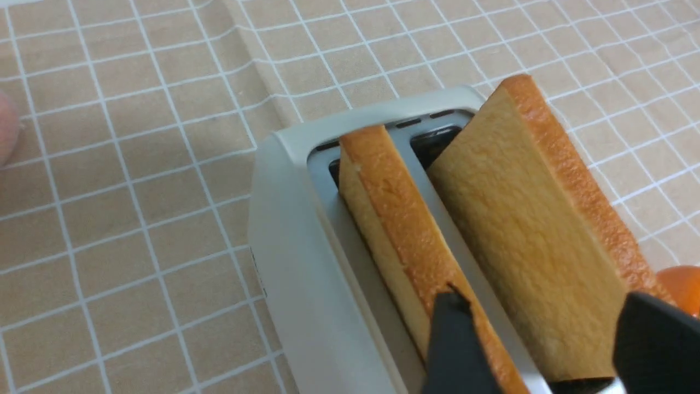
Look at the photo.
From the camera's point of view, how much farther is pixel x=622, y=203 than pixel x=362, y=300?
0.301 m more distance.
